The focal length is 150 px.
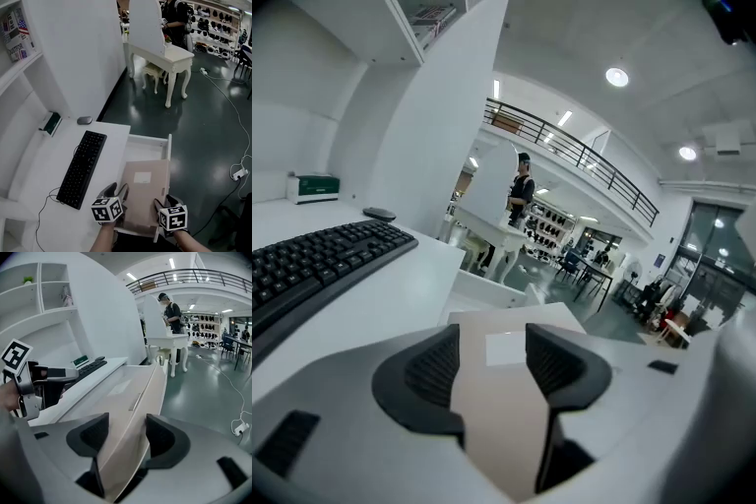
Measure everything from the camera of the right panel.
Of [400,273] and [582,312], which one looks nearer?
[400,273]

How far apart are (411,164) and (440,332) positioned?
779mm

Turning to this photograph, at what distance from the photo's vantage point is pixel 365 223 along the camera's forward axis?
243mm

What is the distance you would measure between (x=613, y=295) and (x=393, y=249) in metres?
5.950

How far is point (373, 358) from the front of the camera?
0.040 m

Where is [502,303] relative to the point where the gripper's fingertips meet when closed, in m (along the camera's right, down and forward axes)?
(-0.003, 0.111, 0.357)

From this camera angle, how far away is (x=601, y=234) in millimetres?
5217

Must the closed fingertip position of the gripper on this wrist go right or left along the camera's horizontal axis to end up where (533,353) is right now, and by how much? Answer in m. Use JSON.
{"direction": "right", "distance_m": 0.020}

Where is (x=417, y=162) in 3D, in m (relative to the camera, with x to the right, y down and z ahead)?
(-0.432, -0.465, 0.617)

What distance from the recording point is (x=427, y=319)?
0.165m

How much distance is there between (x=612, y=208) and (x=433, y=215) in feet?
15.936

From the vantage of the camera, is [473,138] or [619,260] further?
[619,260]

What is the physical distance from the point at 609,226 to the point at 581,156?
2874 mm

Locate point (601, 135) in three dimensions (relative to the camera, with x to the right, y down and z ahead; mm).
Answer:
(3218, -3727, 3611)

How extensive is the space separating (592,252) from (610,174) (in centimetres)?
279.7

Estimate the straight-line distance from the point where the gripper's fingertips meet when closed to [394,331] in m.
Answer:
0.123

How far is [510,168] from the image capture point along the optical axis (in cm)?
133.8

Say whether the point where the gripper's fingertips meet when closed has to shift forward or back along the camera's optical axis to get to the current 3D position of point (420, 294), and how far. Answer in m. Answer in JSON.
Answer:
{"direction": "forward", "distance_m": 0.089}

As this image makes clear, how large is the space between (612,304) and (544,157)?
14.769ft

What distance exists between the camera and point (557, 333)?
0.239ft

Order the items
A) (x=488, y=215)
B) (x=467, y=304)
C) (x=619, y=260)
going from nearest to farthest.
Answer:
(x=467, y=304) < (x=488, y=215) < (x=619, y=260)

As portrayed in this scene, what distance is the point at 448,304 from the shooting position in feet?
1.231

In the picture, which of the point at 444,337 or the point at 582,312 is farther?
the point at 582,312

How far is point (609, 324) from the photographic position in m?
2.478

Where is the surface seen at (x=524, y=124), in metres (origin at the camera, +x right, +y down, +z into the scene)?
(0.614, -3.510, 3.352)

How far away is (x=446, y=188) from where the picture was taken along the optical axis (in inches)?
66.82

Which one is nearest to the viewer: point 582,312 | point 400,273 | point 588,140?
point 400,273
